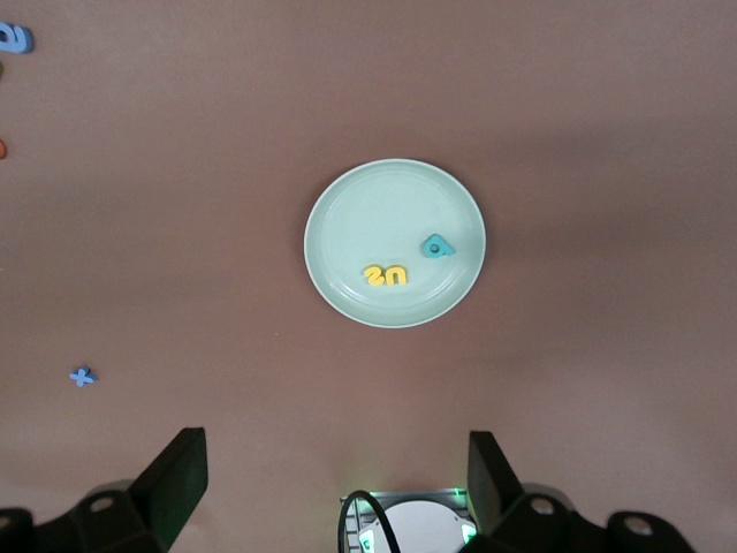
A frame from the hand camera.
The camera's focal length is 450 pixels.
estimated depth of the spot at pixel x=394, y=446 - 645mm
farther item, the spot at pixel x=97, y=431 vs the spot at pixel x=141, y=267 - The spot at pixel x=97, y=431
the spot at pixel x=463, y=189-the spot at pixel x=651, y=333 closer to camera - The spot at pixel x=463, y=189
